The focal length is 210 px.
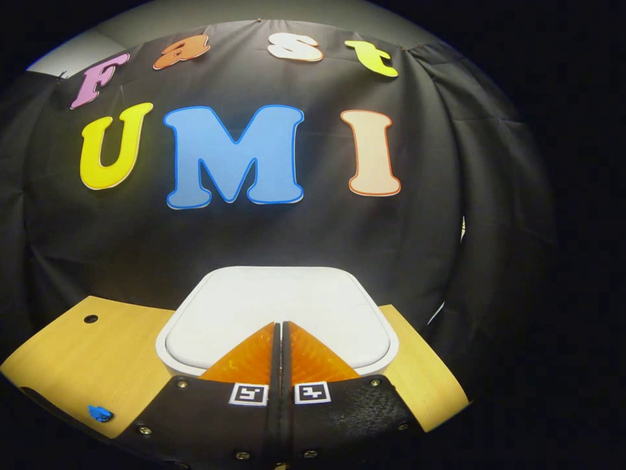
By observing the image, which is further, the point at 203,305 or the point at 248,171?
the point at 248,171

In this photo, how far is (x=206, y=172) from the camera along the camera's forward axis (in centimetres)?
45.6

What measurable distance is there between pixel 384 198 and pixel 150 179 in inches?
26.62

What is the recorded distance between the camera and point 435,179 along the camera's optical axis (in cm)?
62.5

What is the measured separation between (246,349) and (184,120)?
0.608 metres

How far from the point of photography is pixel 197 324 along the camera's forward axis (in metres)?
0.158

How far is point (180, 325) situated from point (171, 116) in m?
0.598

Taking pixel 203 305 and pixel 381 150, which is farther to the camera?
pixel 381 150

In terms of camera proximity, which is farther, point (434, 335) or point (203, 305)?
point (434, 335)

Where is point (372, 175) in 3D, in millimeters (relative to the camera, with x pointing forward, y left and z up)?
(563, -174, 190)

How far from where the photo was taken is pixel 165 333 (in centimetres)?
13.2

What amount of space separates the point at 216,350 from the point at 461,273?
33.85 inches

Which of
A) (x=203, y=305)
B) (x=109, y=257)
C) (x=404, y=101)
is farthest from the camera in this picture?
(x=404, y=101)

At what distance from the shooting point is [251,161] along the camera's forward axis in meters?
0.480

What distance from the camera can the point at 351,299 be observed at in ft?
0.757

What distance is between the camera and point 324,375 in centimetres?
8.2

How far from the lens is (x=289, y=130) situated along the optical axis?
494 millimetres

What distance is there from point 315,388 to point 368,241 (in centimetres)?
54.8

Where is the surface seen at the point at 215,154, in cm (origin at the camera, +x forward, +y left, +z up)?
(45.1, 23.8, 23.4)

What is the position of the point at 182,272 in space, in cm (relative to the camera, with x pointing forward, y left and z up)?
(51.0, 37.1, -12.3)

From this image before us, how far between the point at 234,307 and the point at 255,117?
522 mm

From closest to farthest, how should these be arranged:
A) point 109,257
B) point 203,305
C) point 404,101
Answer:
point 203,305, point 109,257, point 404,101

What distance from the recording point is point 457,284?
26.60 inches
